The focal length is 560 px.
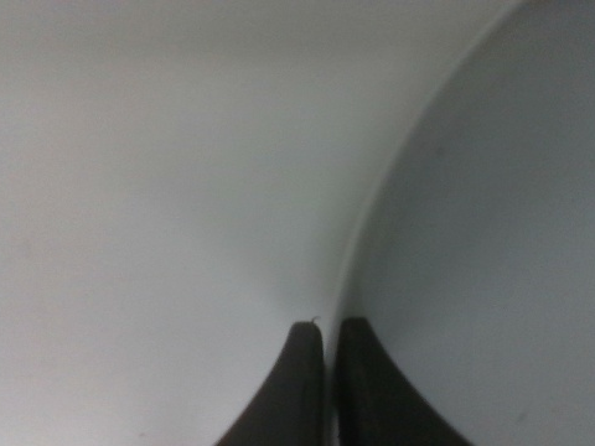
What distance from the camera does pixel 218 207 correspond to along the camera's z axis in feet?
0.436

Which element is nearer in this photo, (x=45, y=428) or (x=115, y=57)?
(x=115, y=57)

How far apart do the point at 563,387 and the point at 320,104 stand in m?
0.101

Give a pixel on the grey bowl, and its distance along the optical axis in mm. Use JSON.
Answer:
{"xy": [534, 248], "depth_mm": 140}

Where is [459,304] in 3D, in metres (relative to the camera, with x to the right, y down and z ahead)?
(0.041, 0.021, 0.140)

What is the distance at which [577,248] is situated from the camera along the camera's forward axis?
5.56 inches

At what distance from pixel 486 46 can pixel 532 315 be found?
69 mm

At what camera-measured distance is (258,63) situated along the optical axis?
12.4 cm

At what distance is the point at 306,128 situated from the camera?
130mm

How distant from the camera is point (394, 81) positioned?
0.129 meters

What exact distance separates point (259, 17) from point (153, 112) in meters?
0.031

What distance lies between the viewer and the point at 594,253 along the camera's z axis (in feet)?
0.467

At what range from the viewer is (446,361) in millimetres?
144

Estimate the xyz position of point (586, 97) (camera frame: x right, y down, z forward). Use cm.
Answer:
(6.9, -3.0, 13.3)

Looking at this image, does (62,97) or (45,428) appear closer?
(62,97)

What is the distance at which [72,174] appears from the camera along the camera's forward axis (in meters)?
0.126
